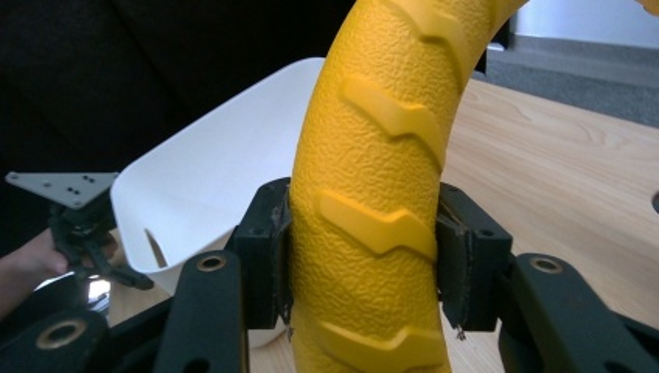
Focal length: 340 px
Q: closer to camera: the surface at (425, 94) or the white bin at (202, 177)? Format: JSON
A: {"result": "surface at (425, 94)"}
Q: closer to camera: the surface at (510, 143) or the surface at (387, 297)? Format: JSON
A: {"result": "surface at (387, 297)"}
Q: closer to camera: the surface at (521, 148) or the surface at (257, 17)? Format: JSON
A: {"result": "surface at (521, 148)"}
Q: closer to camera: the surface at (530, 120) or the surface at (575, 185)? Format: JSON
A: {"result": "surface at (575, 185)"}
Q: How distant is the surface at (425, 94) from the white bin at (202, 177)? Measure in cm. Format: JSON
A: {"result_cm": 34.3}
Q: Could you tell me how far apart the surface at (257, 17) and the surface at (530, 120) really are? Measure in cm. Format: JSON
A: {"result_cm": 116.4}
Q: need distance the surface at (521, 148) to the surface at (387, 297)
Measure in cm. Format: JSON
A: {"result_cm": 37.6}
